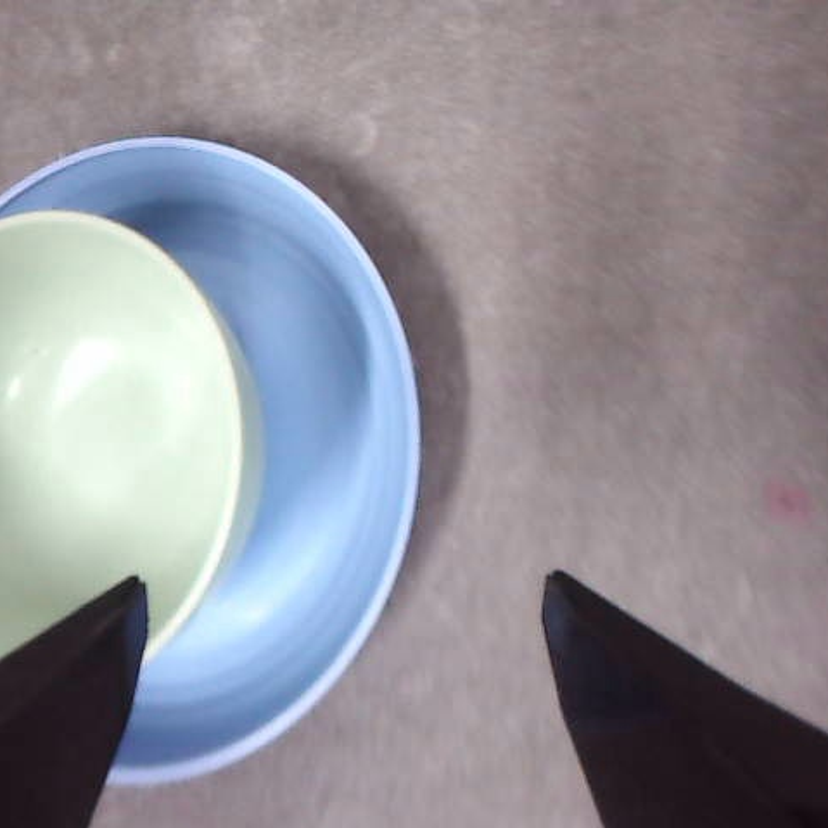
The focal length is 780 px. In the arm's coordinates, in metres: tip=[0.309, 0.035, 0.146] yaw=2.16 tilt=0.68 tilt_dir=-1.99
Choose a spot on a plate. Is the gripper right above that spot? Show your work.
Plate: at (329, 434)
Spot straight below the gripper: (497, 584)
Error right in the picture ≈ -0.052 m
Error up in the picture ≈ 0.045 m
Picture right, in the arm's axes = (cos(yaw), sin(yaw)) = (cos(2.16), sin(2.16)) = (-0.556, 0.831)
Picture up, in the arm's axes = (-sin(yaw), cos(yaw)) = (-0.831, -0.556)
Move = error right × picture right + error up × picture up = -0.052 × (-0.556, 0.831) + 0.045 × (-0.831, -0.556) = (-0.008, -0.068) m
Target = tip + move = (0.309, 0.035) + (-0.008, -0.068) = (0.301, -0.033) m
Length of the move = √((-0.008)² + (-0.068)²) = 0.068 m
Lined up (within 0.02 m)? 0.068 ≥ 0.02, so no
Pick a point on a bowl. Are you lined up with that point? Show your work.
Bowl: at (45, 441)
Spot straight below the gripper: (497, 584)
Error right in the picture ≈ -0.162 m
Error up in the picture ≈ 0.047 m
Picture right, in the arm's axes = (cos(yaw), sin(yaw)) = (cos(2.16), sin(2.16)) = (-0.556, 0.831)
Picture up, in the arm's axes = (-sin(yaw), cos(yaw)) = (-0.831, -0.556)
Move = error right × picture right + error up × picture up = -0.162 × (-0.556, 0.831) + 0.047 × (-0.831, -0.556) = (0.051, -0.161) m
Target = tip + move = (0.309, 0.035) + (0.051, -0.161) = (0.360, -0.126) m
Length of the move = √(0.051² + (-0.161)²) = 0.169 m
Lined up (within 0.02 m)? 0.169 ≥ 0.02, so no
